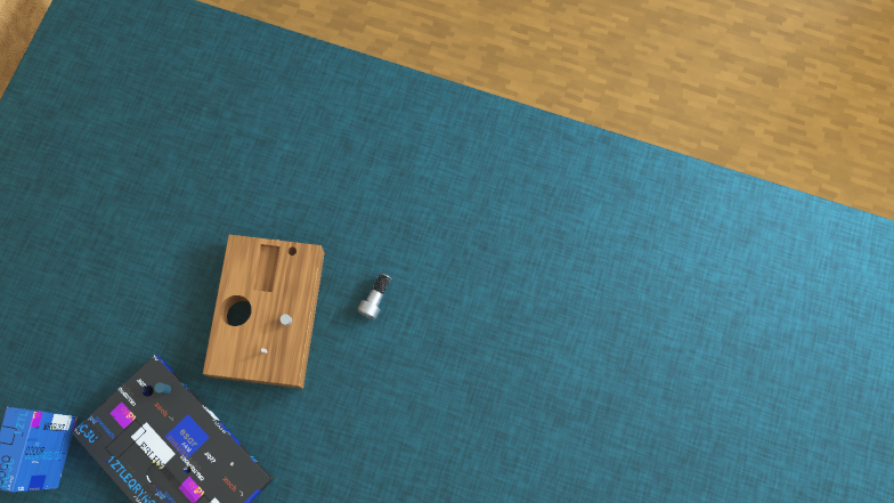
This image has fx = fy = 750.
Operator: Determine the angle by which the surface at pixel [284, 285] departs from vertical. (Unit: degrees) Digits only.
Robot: 90
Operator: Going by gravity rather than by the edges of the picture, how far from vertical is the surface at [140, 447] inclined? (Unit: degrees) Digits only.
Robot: 90
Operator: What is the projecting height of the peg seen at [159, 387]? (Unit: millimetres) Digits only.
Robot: 23
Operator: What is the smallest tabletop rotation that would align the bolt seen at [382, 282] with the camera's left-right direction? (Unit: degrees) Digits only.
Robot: 65
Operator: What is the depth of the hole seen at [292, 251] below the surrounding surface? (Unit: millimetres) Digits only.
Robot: 11
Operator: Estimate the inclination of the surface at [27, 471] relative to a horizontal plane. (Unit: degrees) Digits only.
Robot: 90
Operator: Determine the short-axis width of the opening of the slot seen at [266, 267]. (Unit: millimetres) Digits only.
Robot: 23
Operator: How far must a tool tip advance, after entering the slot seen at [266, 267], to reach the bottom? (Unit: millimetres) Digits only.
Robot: 9
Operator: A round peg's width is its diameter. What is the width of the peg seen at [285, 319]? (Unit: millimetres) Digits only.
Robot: 12
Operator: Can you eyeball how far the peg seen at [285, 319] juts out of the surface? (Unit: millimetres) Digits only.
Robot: 13
